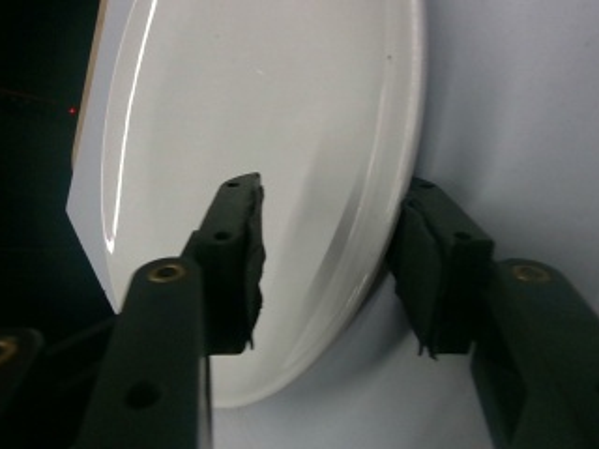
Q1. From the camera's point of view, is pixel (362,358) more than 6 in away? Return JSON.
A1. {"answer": false}

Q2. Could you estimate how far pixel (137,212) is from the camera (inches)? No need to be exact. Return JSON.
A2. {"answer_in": 9}

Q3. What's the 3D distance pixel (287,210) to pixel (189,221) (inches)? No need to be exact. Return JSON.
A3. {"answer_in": 3}

